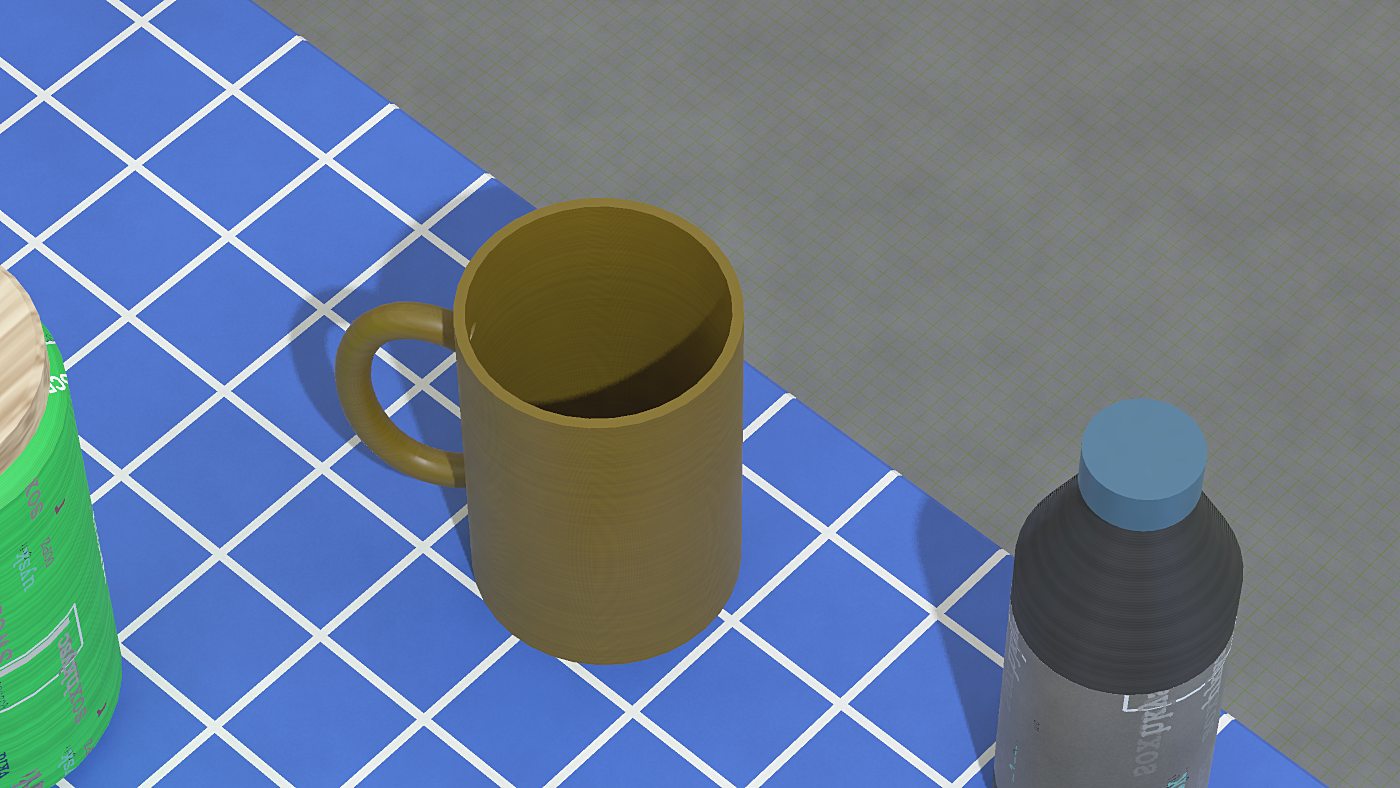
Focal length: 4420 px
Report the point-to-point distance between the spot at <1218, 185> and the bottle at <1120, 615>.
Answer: 146.0 cm
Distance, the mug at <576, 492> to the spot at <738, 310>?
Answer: 6.3 cm
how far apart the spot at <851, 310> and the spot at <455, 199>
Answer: 115.9 cm
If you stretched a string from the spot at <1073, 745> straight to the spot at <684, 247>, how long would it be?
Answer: 16.9 cm
